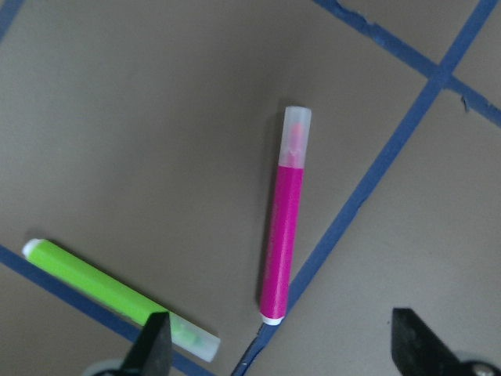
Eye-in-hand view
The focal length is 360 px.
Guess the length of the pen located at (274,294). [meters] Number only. 0.132
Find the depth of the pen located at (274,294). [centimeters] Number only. 21.9
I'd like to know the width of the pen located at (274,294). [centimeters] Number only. 1.5
